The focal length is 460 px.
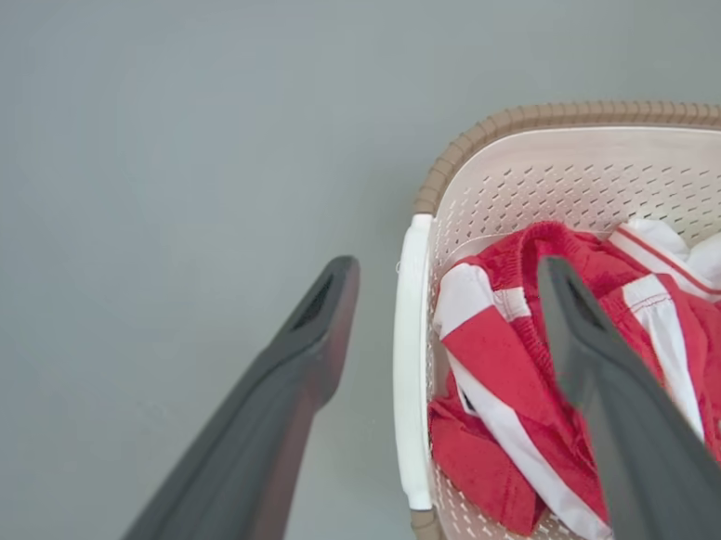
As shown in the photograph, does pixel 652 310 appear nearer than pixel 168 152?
Yes

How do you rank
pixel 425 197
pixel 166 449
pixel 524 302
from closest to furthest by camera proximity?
pixel 425 197 < pixel 524 302 < pixel 166 449

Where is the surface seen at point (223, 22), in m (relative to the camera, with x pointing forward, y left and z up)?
(0.357, 0.106, 0.193)

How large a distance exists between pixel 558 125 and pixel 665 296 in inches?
3.92

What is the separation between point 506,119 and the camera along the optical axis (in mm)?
190

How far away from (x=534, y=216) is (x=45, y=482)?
0.340 meters

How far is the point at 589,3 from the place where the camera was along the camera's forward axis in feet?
1.158

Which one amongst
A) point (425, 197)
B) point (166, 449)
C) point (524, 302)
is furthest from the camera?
point (166, 449)

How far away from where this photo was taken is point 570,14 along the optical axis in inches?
13.84

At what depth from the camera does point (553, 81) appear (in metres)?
0.341

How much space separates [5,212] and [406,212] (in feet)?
0.892

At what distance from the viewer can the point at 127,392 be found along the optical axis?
31.1 cm

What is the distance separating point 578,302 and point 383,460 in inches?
9.61

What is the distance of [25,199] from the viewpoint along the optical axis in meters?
0.335

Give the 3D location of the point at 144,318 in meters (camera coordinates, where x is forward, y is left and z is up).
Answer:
(0.319, 0.139, -0.031)

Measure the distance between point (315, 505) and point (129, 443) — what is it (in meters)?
0.121

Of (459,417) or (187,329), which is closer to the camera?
(459,417)

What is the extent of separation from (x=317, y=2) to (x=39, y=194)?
0.807 feet

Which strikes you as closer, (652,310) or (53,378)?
(652,310)

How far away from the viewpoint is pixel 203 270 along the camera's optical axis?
12.73 inches

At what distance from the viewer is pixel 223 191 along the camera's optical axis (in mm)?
333

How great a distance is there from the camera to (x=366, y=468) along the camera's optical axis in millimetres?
297

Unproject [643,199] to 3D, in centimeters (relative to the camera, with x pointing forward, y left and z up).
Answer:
(26.1, -17.9, 4.5)
